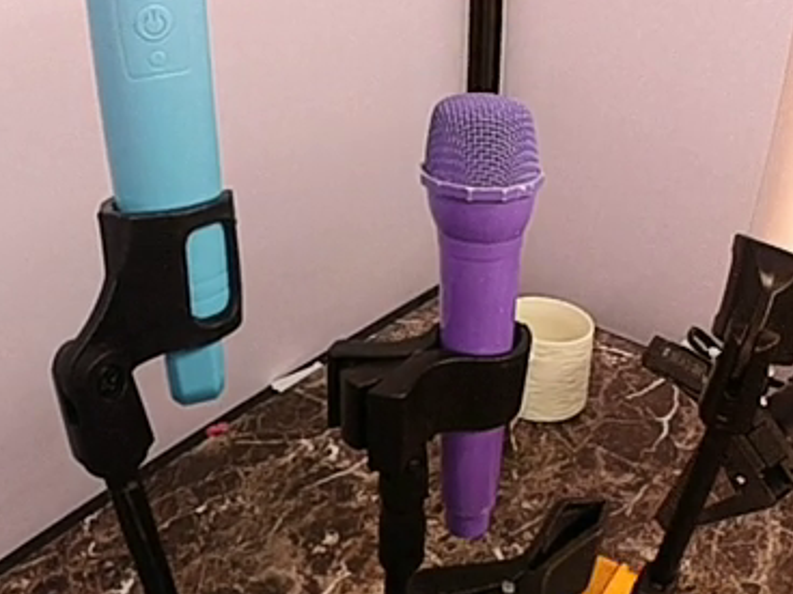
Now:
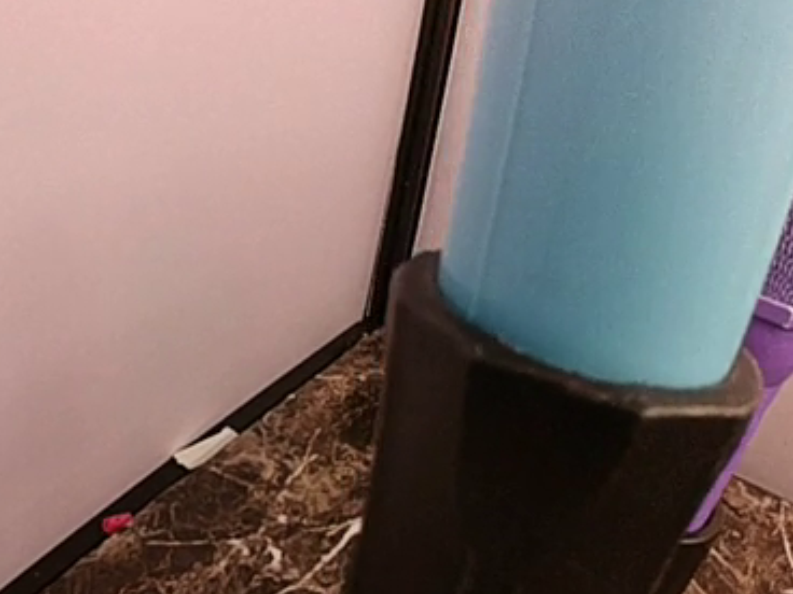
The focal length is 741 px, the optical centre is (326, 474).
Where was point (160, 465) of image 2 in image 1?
[260, 391]
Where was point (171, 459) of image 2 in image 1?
[268, 386]
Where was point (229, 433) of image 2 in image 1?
[318, 366]
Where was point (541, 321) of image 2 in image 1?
[127, 199]
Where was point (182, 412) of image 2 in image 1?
[274, 347]
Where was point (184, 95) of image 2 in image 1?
[243, 103]
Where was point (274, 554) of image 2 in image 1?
[333, 449]
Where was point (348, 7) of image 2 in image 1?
[387, 14]
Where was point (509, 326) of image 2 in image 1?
[122, 202]
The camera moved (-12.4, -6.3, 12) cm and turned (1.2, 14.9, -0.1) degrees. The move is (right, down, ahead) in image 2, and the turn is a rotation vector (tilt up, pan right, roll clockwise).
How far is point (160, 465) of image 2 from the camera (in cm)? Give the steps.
Same point in image 1: (260, 391)
Lens distortion: small
Without the rotation = (260, 391) rotated by (-1.2, -14.9, 0.1) degrees = (57, 402)
Disparity in x = 57 - 160 = -103 px
Pixels from centre = 57 - 326 = -269 px
Depth = (focal length · move right - pixels from centre · move ahead) / disparity = (741 · (-12.4) - (-269) · 12) / (-103) = (-9188.4 - (-3228)) / (-103) = -5960.4 / (-103) = 57.9 cm
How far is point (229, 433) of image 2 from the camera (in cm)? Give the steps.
Same point in image 1: (318, 366)
Lens distortion: small
Without the rotation = (318, 366) rotated by (-1.2, -14.9, 0.1) degrees = (121, 378)
Disparity in x = 121 - 229 = -108 px
Pixels from centre = 121 - 326 = -205 px
Depth = (focal length · move right - pixels from centre · move ahead) / disparity = (741 · (-12.4) - (-205) · 12) / (-108) = (-9188.4 - (-2460)) / (-108) = -6728.4 / (-108) = 62.3 cm
